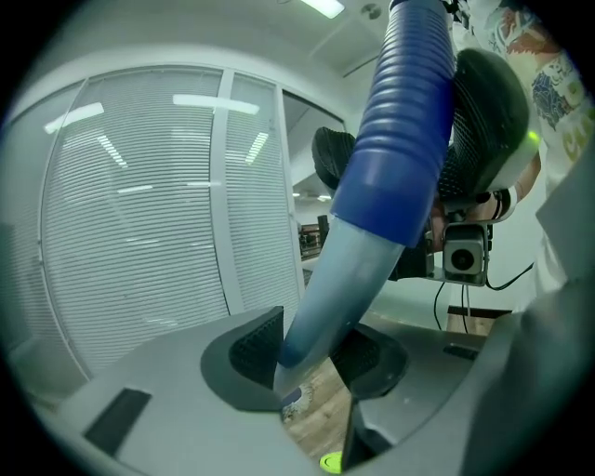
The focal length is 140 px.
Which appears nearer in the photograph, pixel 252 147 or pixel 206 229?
pixel 206 229

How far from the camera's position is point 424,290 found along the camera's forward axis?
119.1 cm

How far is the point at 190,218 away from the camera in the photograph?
0.660 metres

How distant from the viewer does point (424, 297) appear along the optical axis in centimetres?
119.2

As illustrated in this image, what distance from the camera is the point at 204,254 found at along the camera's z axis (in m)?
0.698

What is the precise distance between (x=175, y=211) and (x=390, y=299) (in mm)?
2248

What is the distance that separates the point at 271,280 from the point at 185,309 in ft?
1.866

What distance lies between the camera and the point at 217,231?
0.738 meters

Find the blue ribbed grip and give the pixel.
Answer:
(400,122)

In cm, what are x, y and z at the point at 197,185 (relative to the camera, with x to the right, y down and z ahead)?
(-59.1, -30.4, 67.5)

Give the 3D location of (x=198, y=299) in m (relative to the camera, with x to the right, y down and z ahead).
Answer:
(-0.581, 0.352, 0.661)

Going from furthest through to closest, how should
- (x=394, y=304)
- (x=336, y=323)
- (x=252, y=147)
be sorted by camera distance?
(x=394, y=304) → (x=252, y=147) → (x=336, y=323)

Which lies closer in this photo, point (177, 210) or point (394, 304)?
point (177, 210)

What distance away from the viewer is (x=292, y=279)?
104.5cm

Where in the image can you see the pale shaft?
[330,280]

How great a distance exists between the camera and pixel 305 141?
2.675 meters

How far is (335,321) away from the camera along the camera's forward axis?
70 mm

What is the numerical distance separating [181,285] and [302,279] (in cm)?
82.4

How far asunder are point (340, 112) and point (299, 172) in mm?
1761
